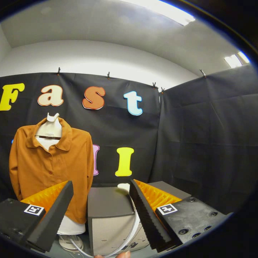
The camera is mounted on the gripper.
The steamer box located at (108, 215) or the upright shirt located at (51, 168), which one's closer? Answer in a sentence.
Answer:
In the depth comparison of the upright shirt located at (51, 168) and the steamer box located at (108, 215), the closer one is the steamer box.
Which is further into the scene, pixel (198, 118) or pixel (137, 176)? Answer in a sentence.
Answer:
Of the pair pixel (198, 118) and pixel (137, 176), the one farther out is pixel (137, 176).
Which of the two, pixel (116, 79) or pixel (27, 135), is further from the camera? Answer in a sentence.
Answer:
Between pixel (116, 79) and pixel (27, 135), the more distant from the lens is pixel (116, 79).
